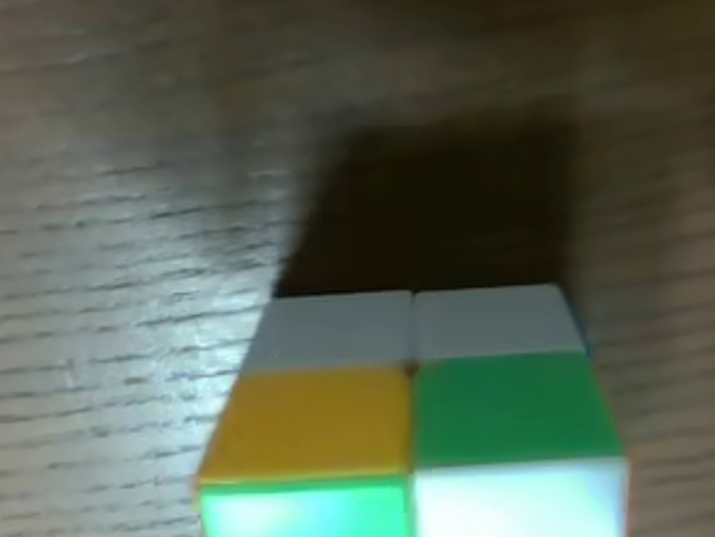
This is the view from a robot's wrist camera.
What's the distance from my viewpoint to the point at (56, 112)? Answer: Measured from the camera, the point at (56, 112) is 12.6 centimeters away.
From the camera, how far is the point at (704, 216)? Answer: In this image, the depth of the point at (704, 216) is roughly 12.2 centimeters.
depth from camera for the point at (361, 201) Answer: In camera coordinates, the point at (361, 201) has a depth of 12.7 centimeters.
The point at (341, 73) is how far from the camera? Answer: Relative to the camera, the point at (341, 73) sits at a depth of 12.0 centimeters.
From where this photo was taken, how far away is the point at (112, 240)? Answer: The camera sees the point at (112, 240) at a depth of 13.3 centimeters.
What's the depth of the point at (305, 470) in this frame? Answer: The point at (305, 470) has a depth from the camera of 8.9 centimeters.
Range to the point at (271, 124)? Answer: Relative to the camera, the point at (271, 124) sits at a depth of 12.3 centimeters.
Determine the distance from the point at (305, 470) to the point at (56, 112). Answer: The real-world distance between the point at (305, 470) and the point at (56, 112) is approximately 7.1 centimeters.
